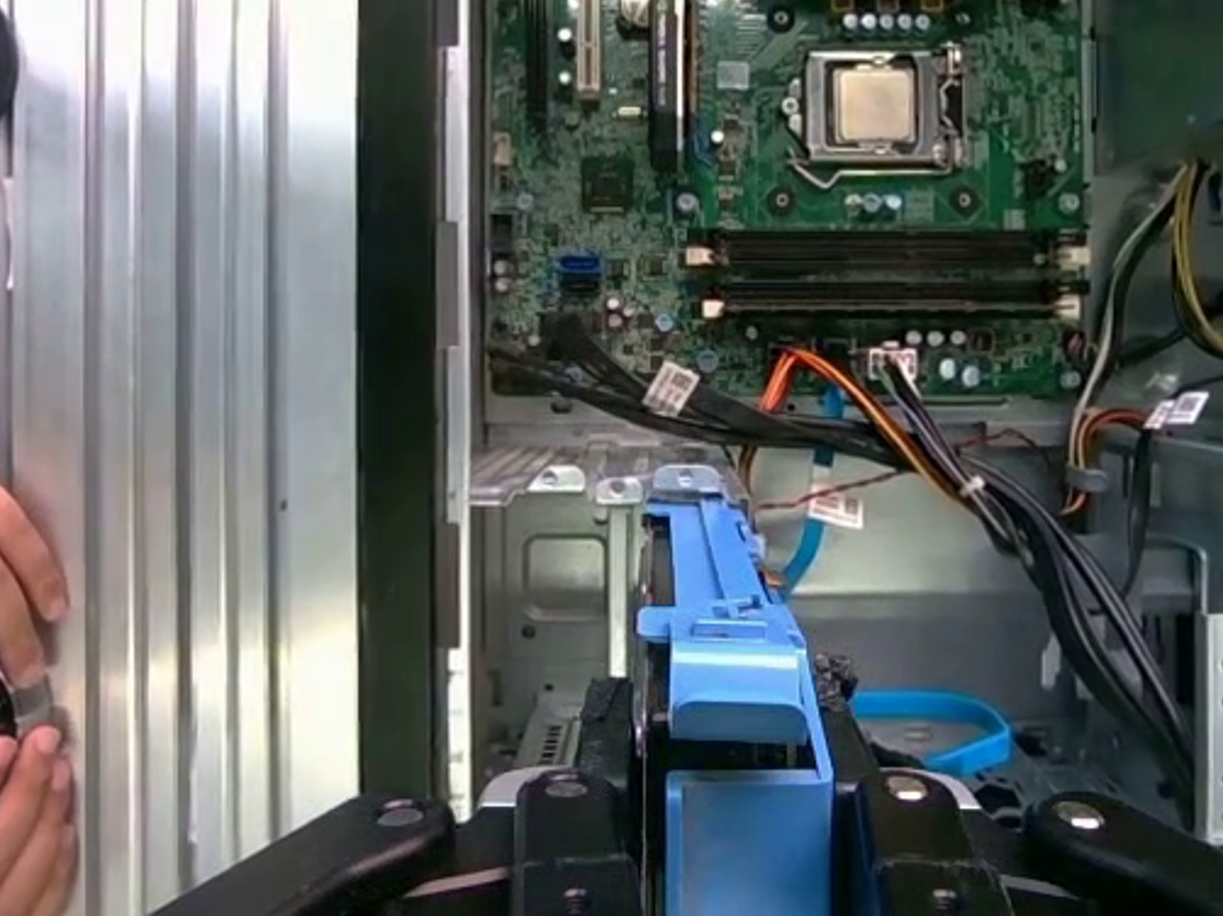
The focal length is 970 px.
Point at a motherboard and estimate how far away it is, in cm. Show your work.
Pixel: (788, 32)
Edges: (488, 87), (1082, 87)
Apparent span = 1082 - 488 = 594 px
Real span ~ 24.5 cm
Distance from the camera = focal length * real span / apparent span = 970 * 24.5 / 594 = 40.0 cm
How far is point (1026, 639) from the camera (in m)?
0.41
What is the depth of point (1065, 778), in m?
0.38
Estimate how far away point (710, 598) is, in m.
0.16
